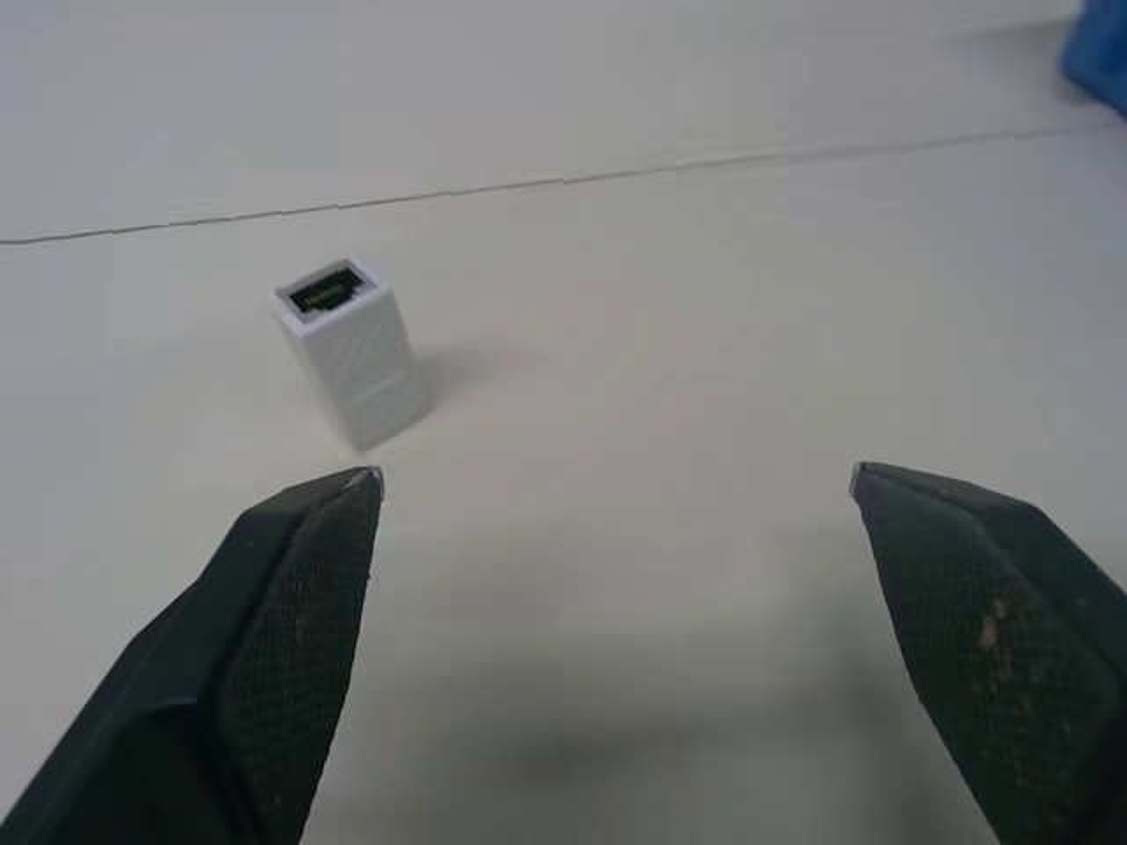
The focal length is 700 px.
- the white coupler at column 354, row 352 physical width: 0.8 in
